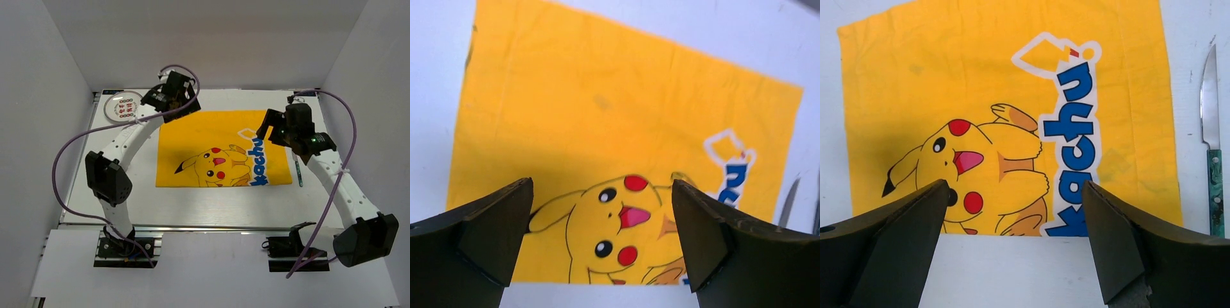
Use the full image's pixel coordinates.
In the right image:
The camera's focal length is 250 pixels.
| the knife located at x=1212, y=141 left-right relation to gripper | Right |
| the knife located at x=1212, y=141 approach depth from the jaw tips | 4.6 in |
